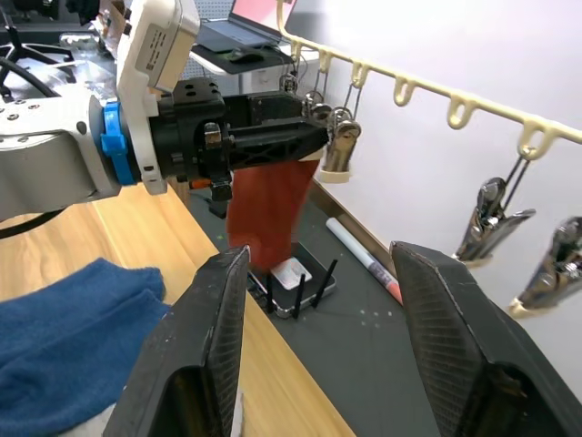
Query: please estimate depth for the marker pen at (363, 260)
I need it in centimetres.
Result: 125.2 centimetres
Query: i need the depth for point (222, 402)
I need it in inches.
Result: 2.6 inches
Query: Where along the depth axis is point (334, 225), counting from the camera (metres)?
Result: 1.354 metres
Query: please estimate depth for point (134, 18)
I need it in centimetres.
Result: 16.0 centimetres
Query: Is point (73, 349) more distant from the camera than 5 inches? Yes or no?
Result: Yes
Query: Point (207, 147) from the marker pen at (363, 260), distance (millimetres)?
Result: 1111 millimetres
